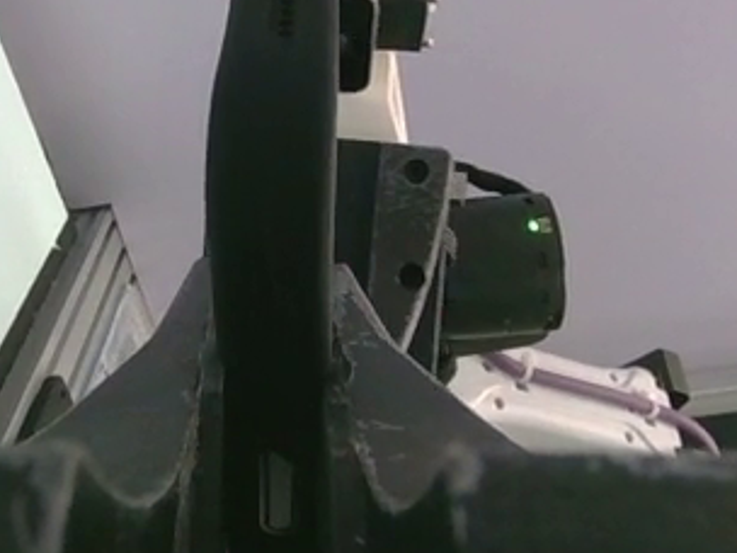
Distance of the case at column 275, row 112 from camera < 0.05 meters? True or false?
False.
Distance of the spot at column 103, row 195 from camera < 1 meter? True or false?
True.
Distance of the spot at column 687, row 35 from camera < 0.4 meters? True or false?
False.
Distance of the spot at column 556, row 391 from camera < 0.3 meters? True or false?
False.
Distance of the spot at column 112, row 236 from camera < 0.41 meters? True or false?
False.
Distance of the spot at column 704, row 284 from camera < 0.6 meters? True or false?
False.
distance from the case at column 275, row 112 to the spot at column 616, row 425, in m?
0.461
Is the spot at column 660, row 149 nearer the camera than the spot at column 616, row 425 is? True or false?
False.
